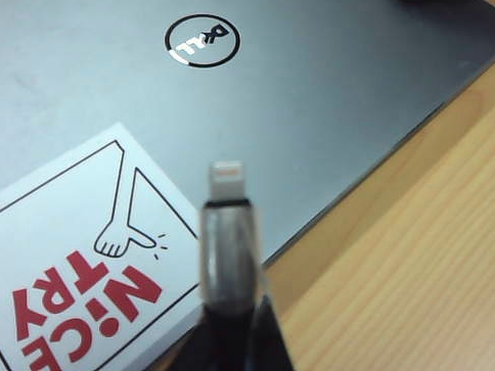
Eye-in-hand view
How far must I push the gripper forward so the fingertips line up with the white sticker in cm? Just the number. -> 6.4
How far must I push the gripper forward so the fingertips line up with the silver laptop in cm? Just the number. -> 19.4
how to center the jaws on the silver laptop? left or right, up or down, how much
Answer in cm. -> left: 2.4, then up: 0.3
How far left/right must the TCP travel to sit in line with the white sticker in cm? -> left: 7.2
